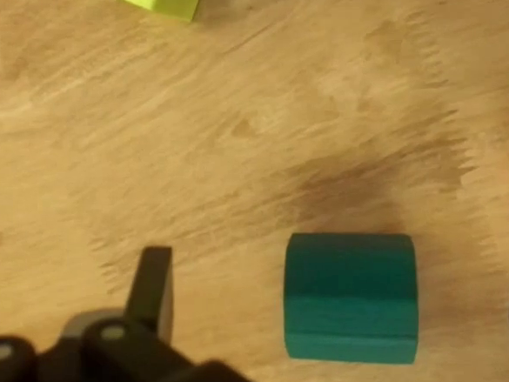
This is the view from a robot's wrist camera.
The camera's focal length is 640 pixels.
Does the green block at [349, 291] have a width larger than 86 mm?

No.

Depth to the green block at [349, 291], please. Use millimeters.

About 182 mm.

